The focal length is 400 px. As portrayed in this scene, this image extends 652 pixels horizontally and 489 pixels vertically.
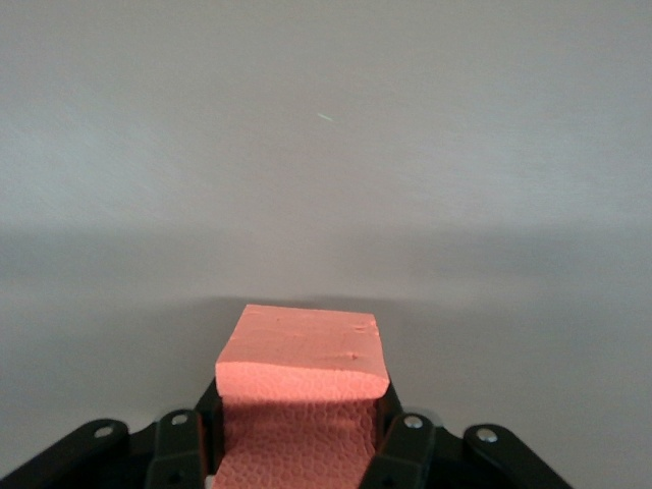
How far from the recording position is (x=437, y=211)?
0.241 m

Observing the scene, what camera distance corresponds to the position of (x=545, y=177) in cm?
24.3

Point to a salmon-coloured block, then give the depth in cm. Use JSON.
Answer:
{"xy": [304, 357], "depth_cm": 13.5}

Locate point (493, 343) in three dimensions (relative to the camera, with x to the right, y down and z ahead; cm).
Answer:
(10.6, 6.1, 25.3)

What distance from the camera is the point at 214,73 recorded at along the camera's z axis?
0.224 meters

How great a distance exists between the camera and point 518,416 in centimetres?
26.0

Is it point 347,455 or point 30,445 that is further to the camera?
point 30,445

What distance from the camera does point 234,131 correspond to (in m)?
0.228

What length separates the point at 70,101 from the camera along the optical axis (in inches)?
8.69

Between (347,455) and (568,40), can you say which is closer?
(347,455)

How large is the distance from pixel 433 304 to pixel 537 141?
0.119m

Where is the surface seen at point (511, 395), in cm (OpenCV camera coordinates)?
(12.0, 9.7, 25.8)

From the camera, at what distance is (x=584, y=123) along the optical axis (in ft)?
0.791

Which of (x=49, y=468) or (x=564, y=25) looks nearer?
(x=49, y=468)

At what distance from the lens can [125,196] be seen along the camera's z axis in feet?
0.748

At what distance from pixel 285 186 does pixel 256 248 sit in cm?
4.0

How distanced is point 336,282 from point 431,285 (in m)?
0.059

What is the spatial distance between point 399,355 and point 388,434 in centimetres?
14.2
